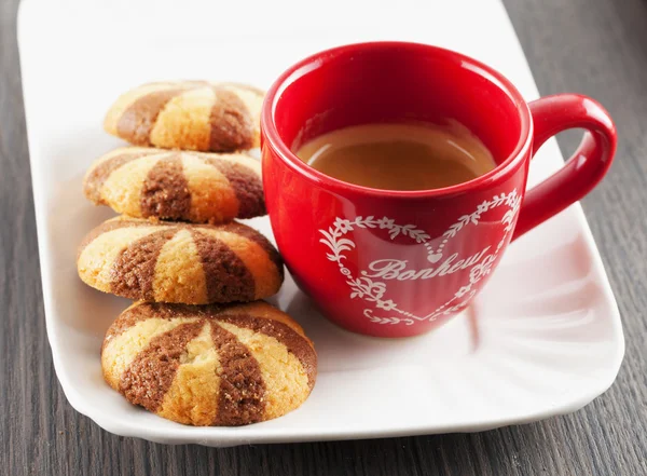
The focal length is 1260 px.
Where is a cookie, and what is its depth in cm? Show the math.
Position in the image: (209, 362)
Endpoints: (101, 353), (315, 370)
Size in pixels = √((315 - 101)² + (370 - 353)²) = 215 px
Real size ≈ 4.9 cm
Depth = focal length · real size / size in pixels = 1260 · 4.9 / 215 = 28.7 cm
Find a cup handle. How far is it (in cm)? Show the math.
Position in the image: (575, 165)
Endpoints: (514, 239), (589, 97)
Size in pixels = √((589 - 514)² + (239 - 97)²) = 161 px
Real size ≈ 3.9 cm
Depth = focal length · real size / size in pixels = 1260 · 3.9 / 161 = 30.5 cm
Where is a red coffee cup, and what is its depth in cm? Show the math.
Position in the image: (423, 227)
Endpoints: (274, 227), (610, 120)
Size in pixels = √((610 - 274)² + (227 - 120)²) = 353 px
Real size ≈ 8.4 cm
Depth = focal length · real size / size in pixels = 1260 · 8.4 / 353 = 30.0 cm
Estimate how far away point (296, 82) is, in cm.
30.9
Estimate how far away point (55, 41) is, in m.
0.380
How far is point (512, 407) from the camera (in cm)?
28.7
